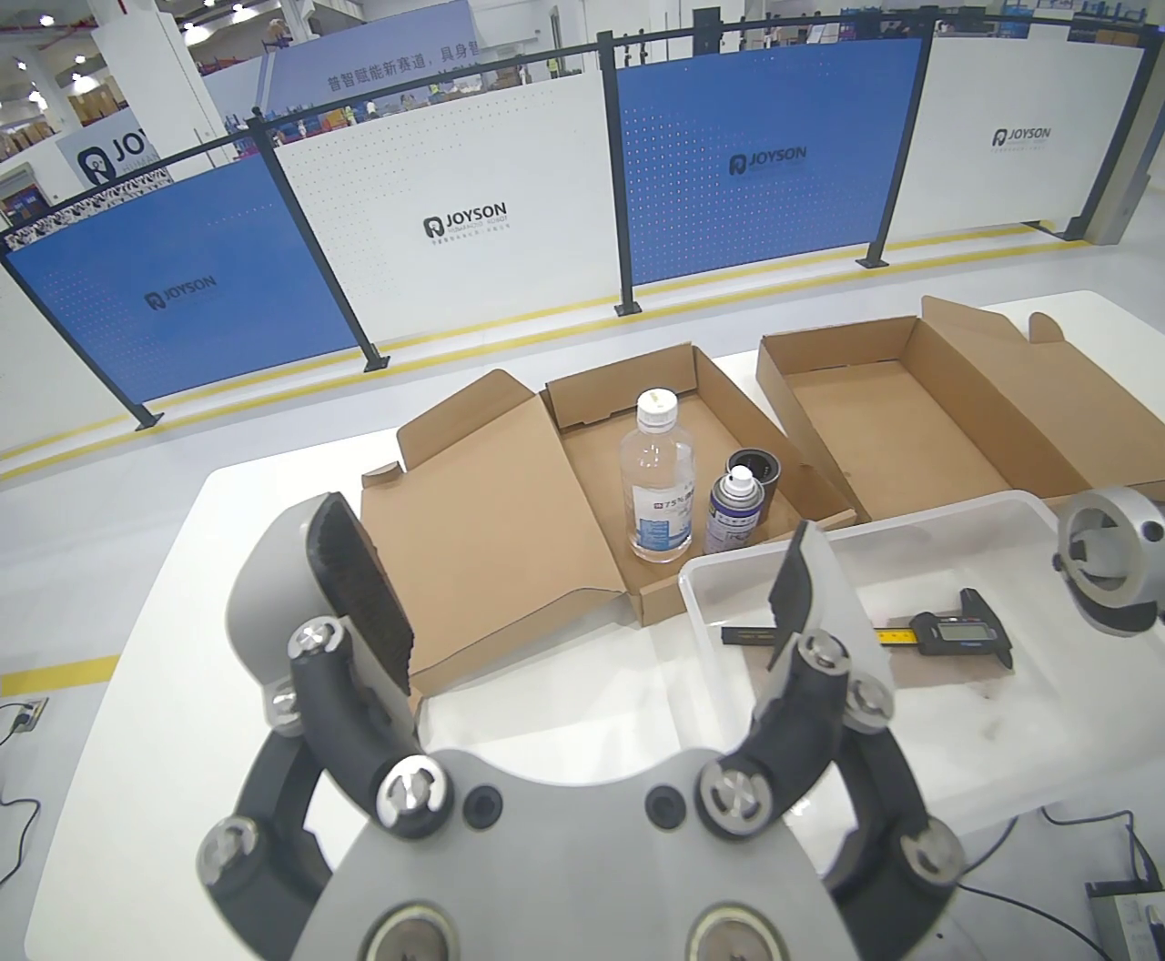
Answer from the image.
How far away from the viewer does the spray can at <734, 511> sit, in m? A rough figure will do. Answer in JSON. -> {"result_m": 0.37}
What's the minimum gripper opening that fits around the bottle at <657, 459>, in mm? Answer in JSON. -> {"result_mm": 60}
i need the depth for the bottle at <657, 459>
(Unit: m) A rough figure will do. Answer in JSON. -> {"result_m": 0.35}
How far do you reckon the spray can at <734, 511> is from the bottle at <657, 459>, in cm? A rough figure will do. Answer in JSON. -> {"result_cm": 8}
